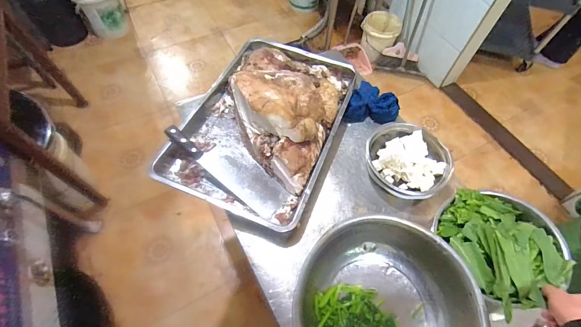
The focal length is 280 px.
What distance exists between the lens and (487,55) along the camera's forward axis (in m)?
2.20

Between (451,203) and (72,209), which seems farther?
(72,209)

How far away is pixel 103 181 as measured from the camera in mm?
1558

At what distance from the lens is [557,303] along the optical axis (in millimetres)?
453

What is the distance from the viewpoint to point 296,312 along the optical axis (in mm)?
498

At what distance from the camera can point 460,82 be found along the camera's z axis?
1999 mm

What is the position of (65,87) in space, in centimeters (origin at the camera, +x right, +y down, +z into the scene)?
(-143.1, -48.4, 183.7)

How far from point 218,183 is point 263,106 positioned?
0.23 m

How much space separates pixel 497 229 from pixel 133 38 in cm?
258.3

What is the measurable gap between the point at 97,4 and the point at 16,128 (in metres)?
1.39

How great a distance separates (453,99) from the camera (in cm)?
190.9

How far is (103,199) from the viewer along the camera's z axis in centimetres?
148.4

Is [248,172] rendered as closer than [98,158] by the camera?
Yes

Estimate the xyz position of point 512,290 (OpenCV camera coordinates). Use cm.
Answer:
(41.3, 23.7, 51.2)

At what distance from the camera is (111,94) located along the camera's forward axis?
193.2cm

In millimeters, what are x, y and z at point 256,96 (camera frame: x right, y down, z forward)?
(-82, -161, 690)

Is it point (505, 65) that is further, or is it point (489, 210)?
point (505, 65)

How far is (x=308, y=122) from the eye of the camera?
0.70 metres

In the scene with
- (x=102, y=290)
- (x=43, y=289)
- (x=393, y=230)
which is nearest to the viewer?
(x=393, y=230)

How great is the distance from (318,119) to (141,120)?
1.36 m

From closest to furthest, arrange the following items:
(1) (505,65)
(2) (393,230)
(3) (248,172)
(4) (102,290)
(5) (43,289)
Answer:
1. (2) (393,230)
2. (3) (248,172)
3. (5) (43,289)
4. (4) (102,290)
5. (1) (505,65)

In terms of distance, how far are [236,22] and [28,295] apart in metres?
2.14

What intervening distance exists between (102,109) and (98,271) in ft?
3.49
